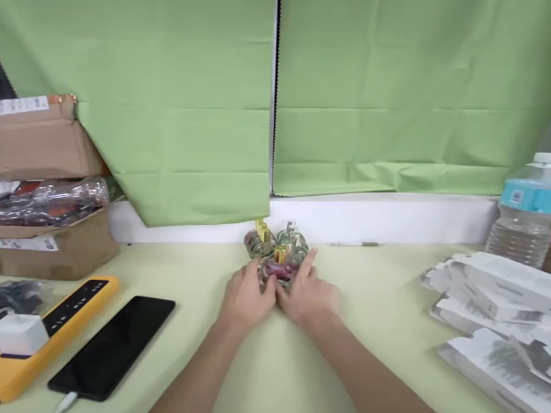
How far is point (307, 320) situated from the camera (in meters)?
0.44

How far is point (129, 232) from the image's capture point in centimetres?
69.1

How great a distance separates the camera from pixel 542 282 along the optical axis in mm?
463

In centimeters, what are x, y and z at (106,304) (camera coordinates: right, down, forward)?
(-27.4, 20.3, 47.0)

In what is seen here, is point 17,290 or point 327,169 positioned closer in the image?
point 17,290

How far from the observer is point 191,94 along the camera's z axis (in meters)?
0.53

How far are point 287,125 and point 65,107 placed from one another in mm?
467

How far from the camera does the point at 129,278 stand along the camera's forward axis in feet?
1.85

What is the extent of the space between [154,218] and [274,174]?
0.32 m

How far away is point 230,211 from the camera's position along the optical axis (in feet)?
2.09

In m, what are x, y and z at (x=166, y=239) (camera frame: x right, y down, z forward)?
(-0.280, 0.105, 0.719)

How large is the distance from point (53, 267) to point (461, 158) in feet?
3.26

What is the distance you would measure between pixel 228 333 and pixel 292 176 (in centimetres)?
47.7

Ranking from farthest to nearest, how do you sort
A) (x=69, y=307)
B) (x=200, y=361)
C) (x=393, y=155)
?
(x=393, y=155)
(x=69, y=307)
(x=200, y=361)

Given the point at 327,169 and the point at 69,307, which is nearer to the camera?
the point at 69,307

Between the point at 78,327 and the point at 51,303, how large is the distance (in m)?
0.11

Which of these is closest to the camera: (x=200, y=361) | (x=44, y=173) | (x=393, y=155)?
(x=200, y=361)

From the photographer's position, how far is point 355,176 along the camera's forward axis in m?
0.75

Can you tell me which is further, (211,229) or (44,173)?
(211,229)

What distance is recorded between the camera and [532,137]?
28.53 inches

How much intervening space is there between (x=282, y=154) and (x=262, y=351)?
19.79 inches

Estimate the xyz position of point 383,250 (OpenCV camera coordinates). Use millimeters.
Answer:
(251, 128, 702)

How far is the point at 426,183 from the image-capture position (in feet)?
2.55
